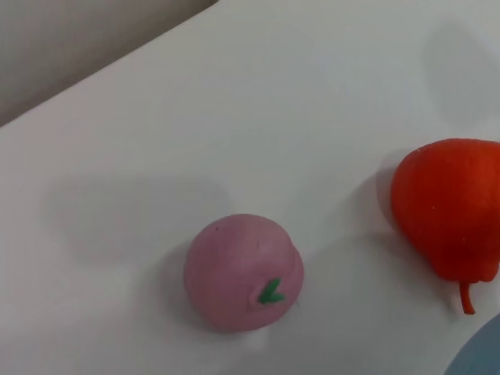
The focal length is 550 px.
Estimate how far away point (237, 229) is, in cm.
28.1
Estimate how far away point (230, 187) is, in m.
0.341
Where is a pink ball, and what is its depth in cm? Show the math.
Location: (245, 267)
Edge pixels: (216, 220), (268, 324)
Size in the image = √((268 − 216)² + (324 − 220)²) = 116 px
Real size ≈ 6.2 cm
Depth = focal length × real size / size in the image = 550 × 6.2 / 116 = 29.4 cm
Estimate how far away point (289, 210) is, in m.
0.341
